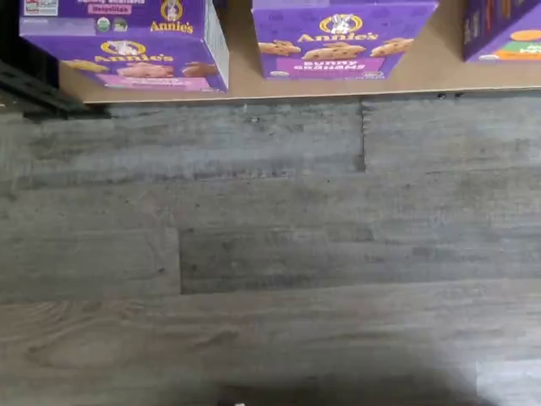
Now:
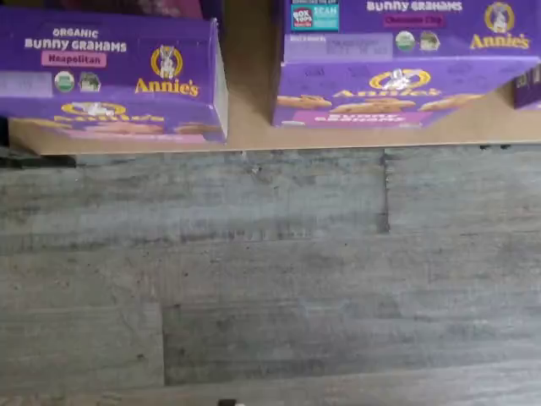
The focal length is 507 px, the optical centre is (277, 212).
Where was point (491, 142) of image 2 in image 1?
[444, 90]
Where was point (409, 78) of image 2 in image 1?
[347, 22]
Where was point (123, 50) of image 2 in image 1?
[142, 2]
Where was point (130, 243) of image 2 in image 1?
[153, 179]
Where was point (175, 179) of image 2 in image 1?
[189, 128]
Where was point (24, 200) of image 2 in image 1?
[69, 145]
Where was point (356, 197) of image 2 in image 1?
[337, 142]
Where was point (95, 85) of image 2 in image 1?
[124, 26]
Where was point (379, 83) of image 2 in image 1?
[327, 26]
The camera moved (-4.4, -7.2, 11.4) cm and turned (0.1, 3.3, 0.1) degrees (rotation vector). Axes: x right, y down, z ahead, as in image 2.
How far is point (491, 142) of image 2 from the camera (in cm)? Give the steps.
In image 1: (444, 90)
Lens distortion: small
With the camera's turn undone = (444, 90) rotated by (-0.1, -3.3, -0.1) degrees = (412, 93)
Shift in x = 412 - 491 = -79 px
Pixels from centre = 412 - 277 = 135 px
Depth = (focal length · move right - pixels from centre · move ahead) / shift = (507 · (-4.4) - 135 · 11.4) / (-79) = (-2230.8 - 1539) / (-79) = -3769.8 / (-79) = 47.7 cm
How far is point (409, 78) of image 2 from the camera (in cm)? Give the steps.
In image 1: (347, 22)
Lens distortion: small
With the camera's turn undone = (347, 22) rotated by (-0.1, -3.3, -0.1) degrees = (317, 24)
Shift in x = 317 - 409 = -92 px
Pixels from centre = 317 - 277 = 40 px
Depth = (focal length · move right - pixels from centre · move ahead) / shift = (507 · (-4.4) - 40 · 11.4) / (-92) = (-2230.8 - 456) / (-92) = -2686.8 / (-92) = 29.2 cm
